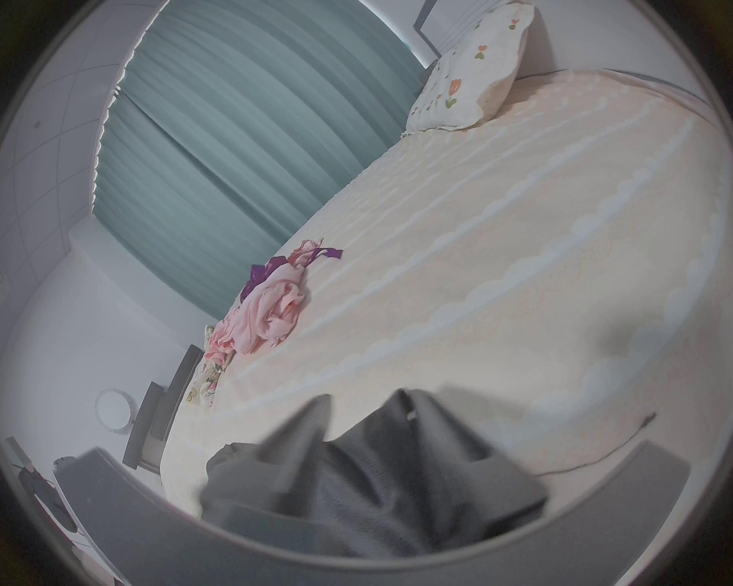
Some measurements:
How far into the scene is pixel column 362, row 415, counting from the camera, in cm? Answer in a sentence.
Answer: From where the picture was taken, pixel column 362, row 415 is about 12 centimeters away.
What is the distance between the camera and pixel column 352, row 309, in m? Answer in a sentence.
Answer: The estimated depth of pixel column 352, row 309 from the camera is 0.21 meters.
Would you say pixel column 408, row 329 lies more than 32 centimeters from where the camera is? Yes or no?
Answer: no
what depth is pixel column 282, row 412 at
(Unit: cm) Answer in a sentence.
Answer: Pixel column 282, row 412 appears at a camera distance of 18 centimeters.
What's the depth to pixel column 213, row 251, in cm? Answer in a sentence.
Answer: From the lens, pixel column 213, row 251 is about 162 centimeters away.
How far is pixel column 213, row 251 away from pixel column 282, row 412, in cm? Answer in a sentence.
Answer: The estimated distance from pixel column 282, row 412 to pixel column 213, row 251 is 208 centimeters.
